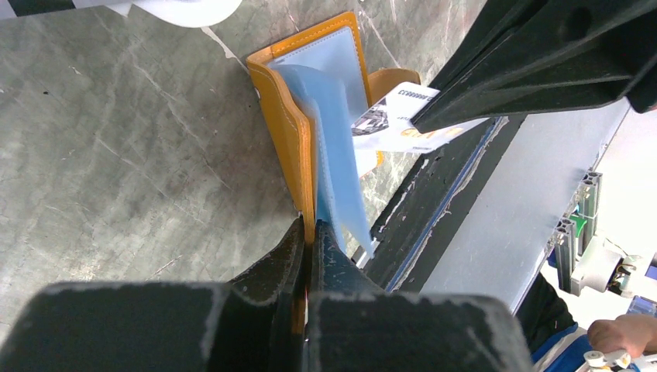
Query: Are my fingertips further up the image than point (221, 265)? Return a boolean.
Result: true
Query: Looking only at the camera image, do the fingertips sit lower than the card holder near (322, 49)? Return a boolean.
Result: true
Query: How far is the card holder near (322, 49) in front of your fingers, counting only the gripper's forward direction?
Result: 3.5 in
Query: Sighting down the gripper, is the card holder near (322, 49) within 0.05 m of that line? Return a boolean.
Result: true
